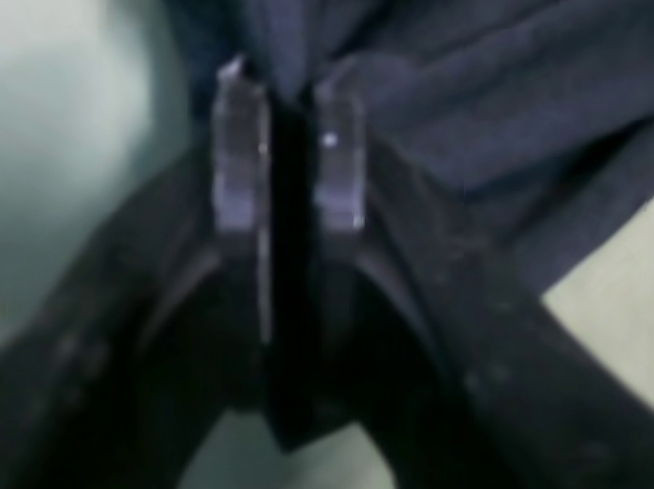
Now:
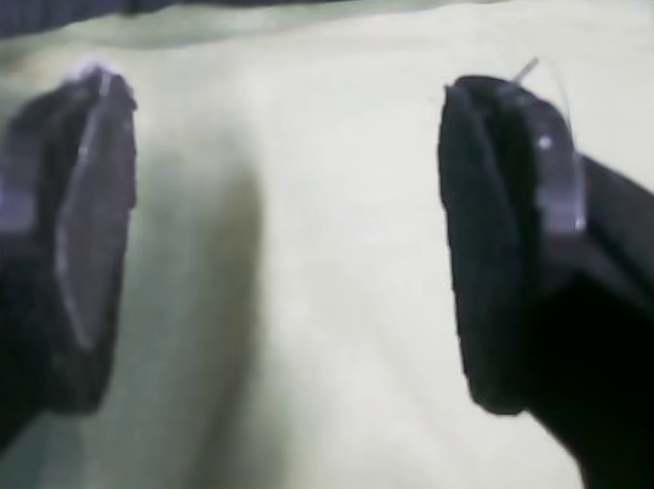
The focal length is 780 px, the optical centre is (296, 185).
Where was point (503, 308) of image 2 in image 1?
on the gripper
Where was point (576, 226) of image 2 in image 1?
on the gripper
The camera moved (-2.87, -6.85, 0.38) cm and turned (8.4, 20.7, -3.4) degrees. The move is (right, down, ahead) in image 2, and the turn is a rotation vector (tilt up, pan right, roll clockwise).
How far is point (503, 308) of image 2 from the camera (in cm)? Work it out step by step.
Same point in image 1: it moves with the camera, so can't triangulate
Estimated depth ≈ 8.3 cm
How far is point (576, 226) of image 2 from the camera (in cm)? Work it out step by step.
Same point in image 1: it moves with the camera, so can't triangulate
Estimated depth ≈ 7.6 cm
